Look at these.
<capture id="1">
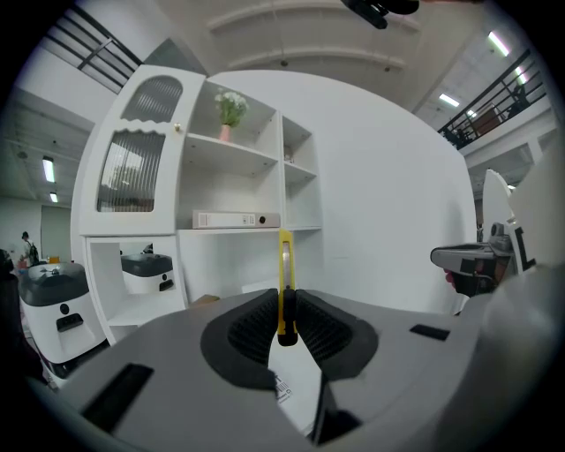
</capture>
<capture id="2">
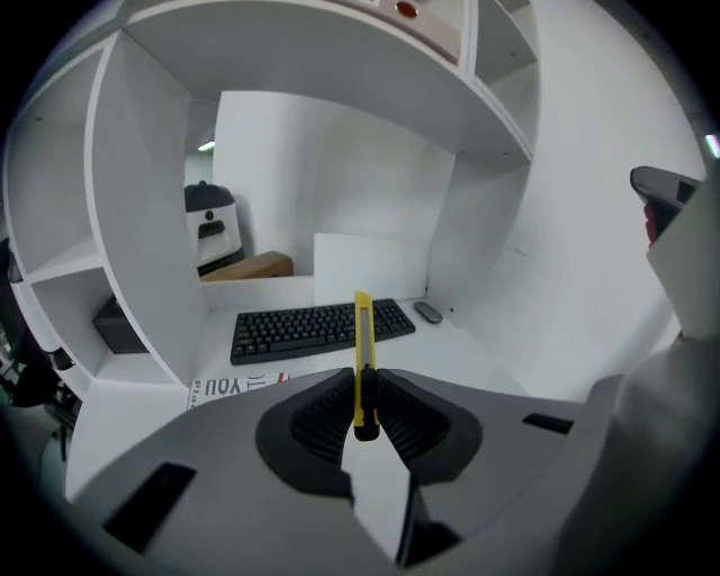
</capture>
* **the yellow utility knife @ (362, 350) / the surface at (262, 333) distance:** 30.1 cm
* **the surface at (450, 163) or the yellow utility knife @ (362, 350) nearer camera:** the yellow utility knife @ (362, 350)
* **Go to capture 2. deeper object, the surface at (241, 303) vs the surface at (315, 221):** the surface at (315, 221)
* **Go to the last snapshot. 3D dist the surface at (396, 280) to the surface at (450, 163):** 45.8 cm
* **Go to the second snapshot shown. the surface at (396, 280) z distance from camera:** 53.9 cm
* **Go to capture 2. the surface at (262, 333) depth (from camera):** 32.2 cm
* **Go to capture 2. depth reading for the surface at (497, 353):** 39.8 cm
